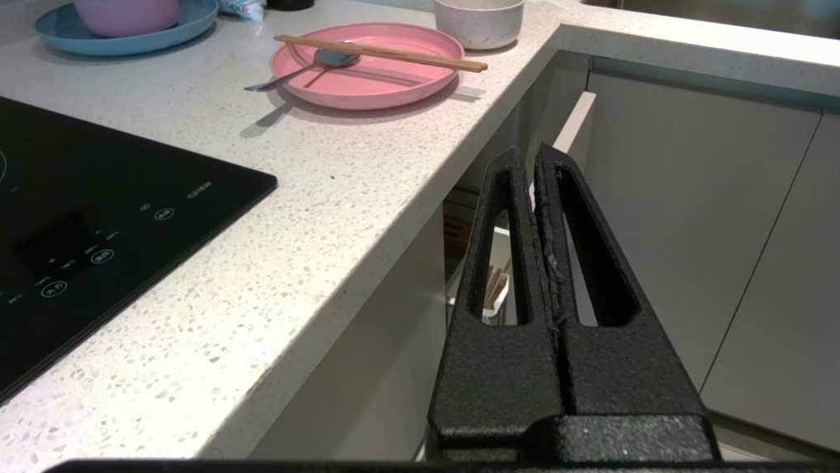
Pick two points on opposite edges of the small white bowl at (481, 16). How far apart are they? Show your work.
Actual size ≈ 10.4 cm
Opposite edges: (436, 16), (522, 16)
Size in pixels = 522 - 436 = 86 px
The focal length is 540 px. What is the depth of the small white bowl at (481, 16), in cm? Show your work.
Depth = focal length × actual size / size in pixels = 540 × 10.4 / 86 = 65.3 cm
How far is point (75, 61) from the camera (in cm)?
59.8
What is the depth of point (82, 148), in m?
0.443
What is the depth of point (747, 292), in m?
0.901
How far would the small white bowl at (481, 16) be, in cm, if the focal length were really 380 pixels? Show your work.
Depth = focal length × actual size / size in pixels = 380 × 10.4 / 86 = 46.0 cm
